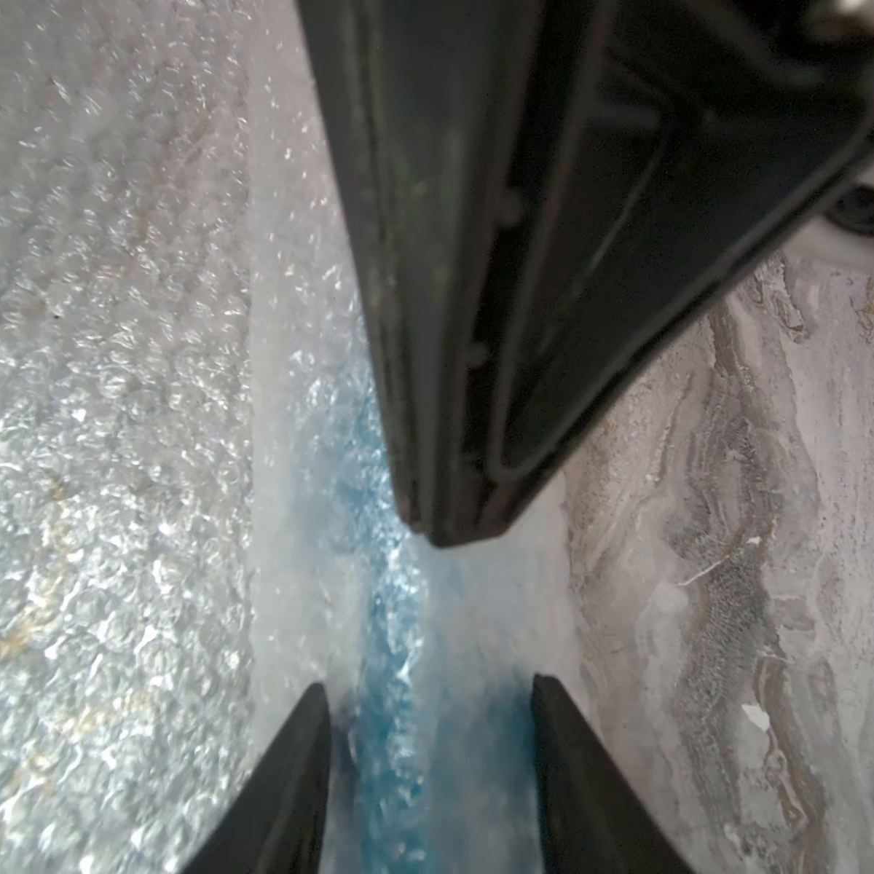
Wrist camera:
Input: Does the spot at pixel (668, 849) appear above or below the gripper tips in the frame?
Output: below
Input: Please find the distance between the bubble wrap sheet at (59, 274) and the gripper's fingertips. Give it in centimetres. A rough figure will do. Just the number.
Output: 16
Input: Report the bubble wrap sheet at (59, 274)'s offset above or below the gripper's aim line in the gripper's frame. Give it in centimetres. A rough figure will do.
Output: 6 up
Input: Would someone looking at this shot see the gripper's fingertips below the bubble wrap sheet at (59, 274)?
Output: yes
